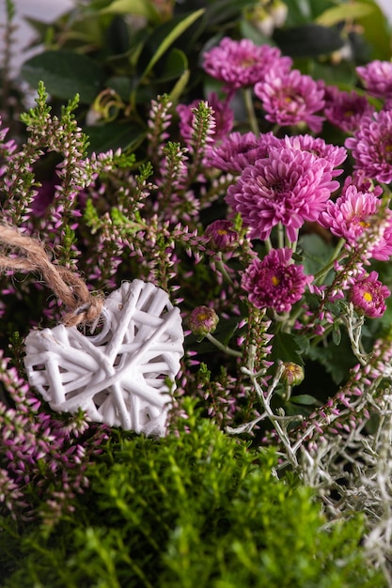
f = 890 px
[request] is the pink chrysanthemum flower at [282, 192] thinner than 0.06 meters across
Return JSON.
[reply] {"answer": true}
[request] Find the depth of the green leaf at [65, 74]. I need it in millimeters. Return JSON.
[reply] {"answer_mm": 479}
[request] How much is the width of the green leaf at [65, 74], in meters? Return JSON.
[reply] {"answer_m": 0.025}
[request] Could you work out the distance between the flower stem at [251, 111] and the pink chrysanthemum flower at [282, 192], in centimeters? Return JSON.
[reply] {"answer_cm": 13.1}
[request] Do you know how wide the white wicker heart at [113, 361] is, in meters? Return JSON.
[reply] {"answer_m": 0.059}
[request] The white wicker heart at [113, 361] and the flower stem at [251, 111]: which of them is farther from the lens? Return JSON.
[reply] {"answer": "flower stem"}
